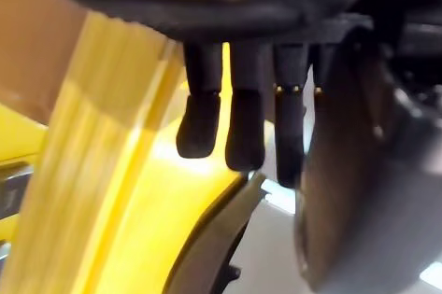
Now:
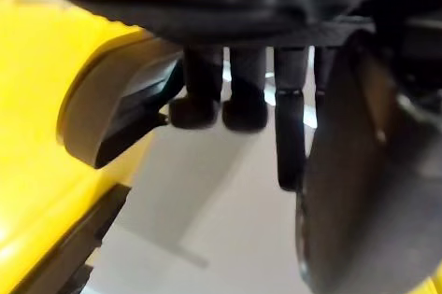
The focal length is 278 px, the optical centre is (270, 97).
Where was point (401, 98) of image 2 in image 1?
on the gripper
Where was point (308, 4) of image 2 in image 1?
on the gripper
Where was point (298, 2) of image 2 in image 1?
on the gripper
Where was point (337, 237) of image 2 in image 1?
on the gripper
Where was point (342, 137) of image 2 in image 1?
on the gripper
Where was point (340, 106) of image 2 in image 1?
on the gripper
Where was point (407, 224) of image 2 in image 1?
on the gripper
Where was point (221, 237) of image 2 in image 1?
out of view
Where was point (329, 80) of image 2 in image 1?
on the gripper
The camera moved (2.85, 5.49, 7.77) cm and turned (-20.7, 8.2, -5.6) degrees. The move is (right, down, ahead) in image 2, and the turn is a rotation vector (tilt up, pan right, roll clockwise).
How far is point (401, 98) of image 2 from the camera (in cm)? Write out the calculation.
Same point in image 1: it moves with the camera, so can't triangulate
Depth ~ 3.7 cm
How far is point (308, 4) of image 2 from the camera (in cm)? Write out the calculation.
Same point in image 1: it moves with the camera, so can't triangulate
Depth ~ 4.5 cm
